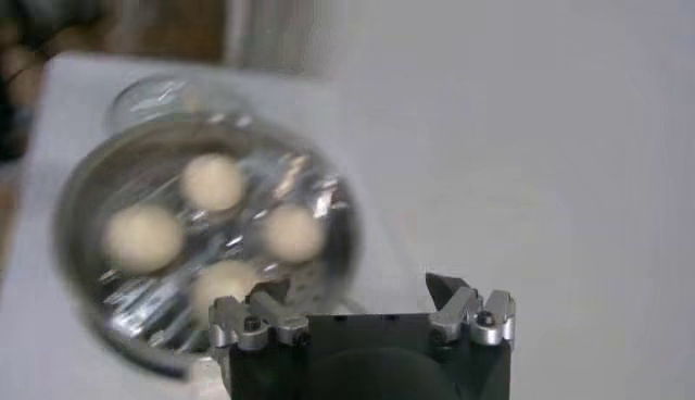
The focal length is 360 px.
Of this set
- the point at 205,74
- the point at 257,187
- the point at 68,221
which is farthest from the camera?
the point at 205,74

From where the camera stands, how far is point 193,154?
472mm

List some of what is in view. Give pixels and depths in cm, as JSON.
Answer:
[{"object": "steamer", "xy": [207, 245], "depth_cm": 42.6}]

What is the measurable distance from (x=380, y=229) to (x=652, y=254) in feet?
1.38

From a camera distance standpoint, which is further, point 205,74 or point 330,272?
point 205,74

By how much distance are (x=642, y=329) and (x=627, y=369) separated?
50 mm

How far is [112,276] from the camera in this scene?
0.37 meters

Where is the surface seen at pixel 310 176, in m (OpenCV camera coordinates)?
(-0.054, -0.040, 0.485)

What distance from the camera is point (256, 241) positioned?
44.7cm

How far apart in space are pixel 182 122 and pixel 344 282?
0.27 metres

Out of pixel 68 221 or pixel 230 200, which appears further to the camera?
pixel 230 200

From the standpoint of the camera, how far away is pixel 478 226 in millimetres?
536

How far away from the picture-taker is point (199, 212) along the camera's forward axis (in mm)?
449

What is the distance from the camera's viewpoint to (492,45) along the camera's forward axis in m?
0.56

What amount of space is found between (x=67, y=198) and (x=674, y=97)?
72.7 cm

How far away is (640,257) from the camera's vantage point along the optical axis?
17.40 inches

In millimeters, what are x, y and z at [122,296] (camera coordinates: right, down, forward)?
(-231, 91, 360)

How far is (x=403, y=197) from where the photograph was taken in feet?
2.17
